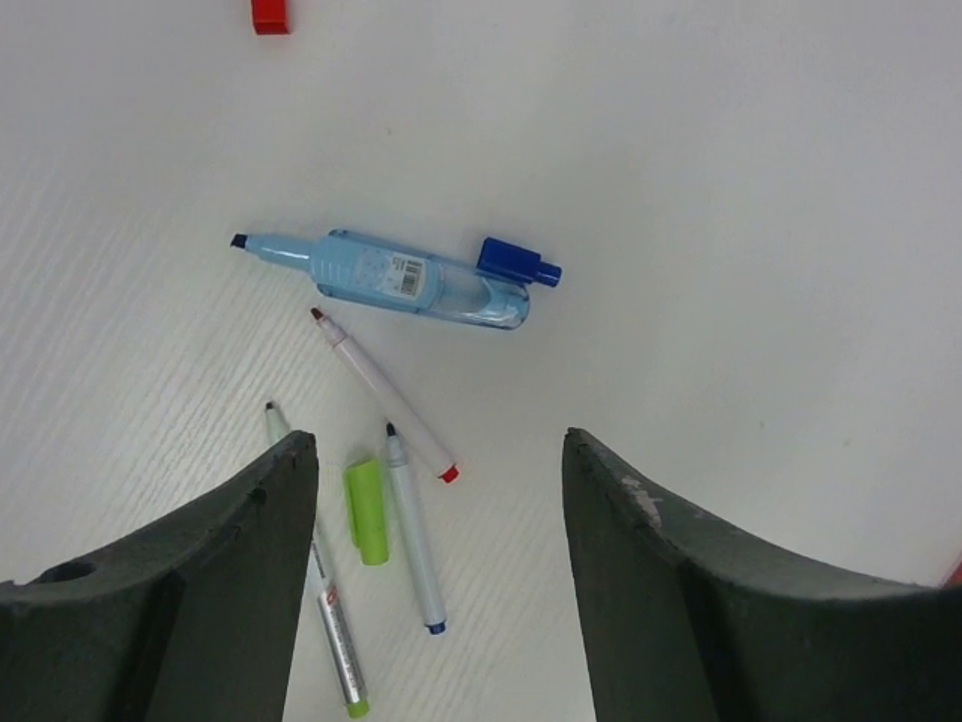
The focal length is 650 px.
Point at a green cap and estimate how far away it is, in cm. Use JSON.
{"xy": [364, 513], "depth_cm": 25.7}
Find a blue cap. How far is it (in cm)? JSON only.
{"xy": [517, 263], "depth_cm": 26.0}
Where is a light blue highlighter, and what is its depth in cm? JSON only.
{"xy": [393, 276], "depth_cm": 25.0}
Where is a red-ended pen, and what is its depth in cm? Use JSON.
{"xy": [382, 396], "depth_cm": 26.0}
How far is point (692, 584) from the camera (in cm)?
6.9
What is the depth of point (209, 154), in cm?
25.1
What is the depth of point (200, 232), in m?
0.252
